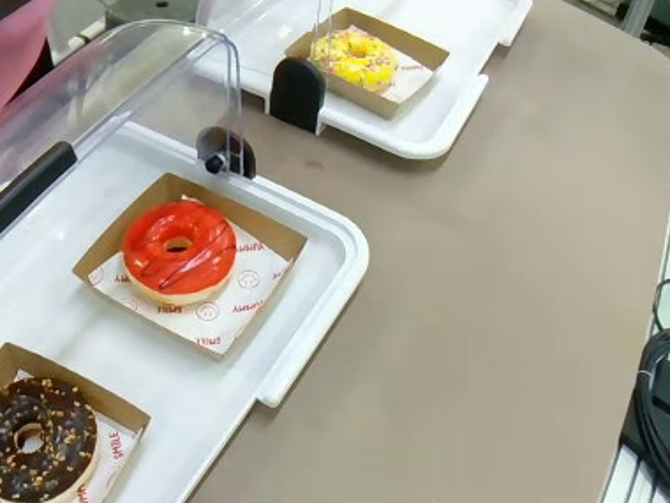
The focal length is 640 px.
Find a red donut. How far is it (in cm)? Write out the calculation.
Pixel: (178, 247)
Opposite edges: (122, 252), (235, 252)
Size in the image = 235 - 122 = 113 px
Real size ≈ 8.9 cm
Distance = focal length · real size / size in the image = 640 · 8.9 / 113 = 50.4 cm
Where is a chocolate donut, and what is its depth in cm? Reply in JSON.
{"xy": [34, 435], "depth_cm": 41.9}
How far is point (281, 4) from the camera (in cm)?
57.8
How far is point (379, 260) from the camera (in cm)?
54.0
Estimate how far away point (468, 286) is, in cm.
52.8
